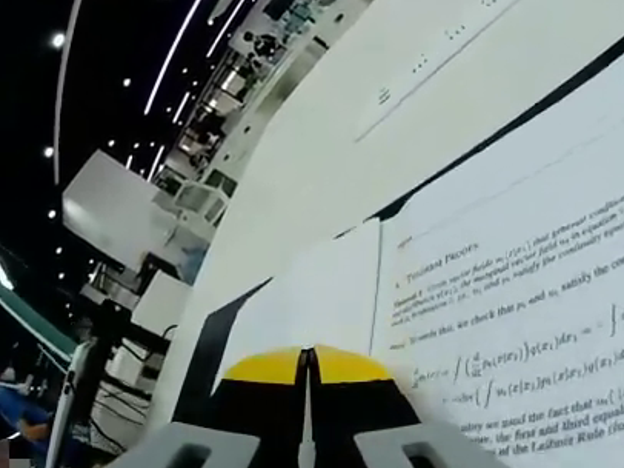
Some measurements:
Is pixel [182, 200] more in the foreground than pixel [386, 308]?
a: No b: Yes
a
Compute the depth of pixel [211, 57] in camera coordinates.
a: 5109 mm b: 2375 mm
a
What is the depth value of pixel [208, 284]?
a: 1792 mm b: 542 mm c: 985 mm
b
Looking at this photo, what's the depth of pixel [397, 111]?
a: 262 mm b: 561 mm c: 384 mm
a
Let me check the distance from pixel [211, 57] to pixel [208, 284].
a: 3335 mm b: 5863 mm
b
